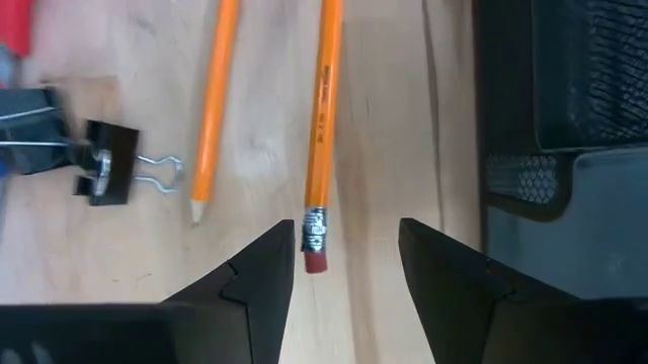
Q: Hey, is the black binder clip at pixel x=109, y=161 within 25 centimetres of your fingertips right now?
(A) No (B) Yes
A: B
